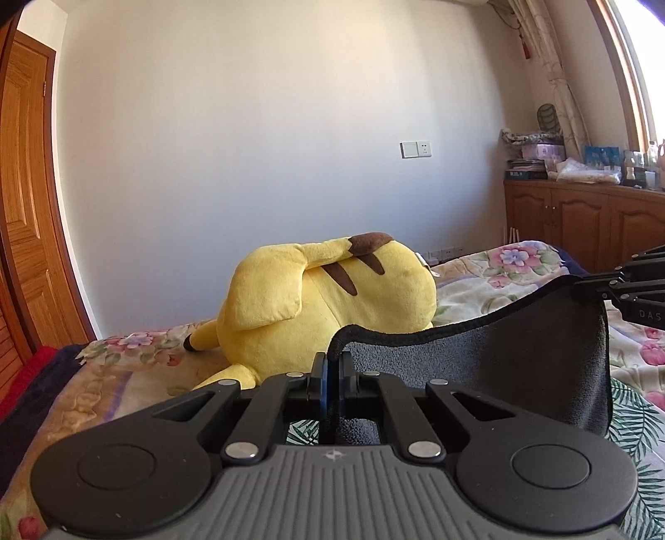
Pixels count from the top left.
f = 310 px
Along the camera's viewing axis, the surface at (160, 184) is 1.3 m out.
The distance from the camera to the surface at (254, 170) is 1.4 m.
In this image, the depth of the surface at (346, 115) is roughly 1.4 m.
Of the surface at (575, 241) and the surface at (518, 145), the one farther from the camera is the surface at (518, 145).
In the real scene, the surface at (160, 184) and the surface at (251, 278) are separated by 1.2 m, point to point.
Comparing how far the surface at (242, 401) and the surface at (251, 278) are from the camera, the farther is the surface at (251, 278).
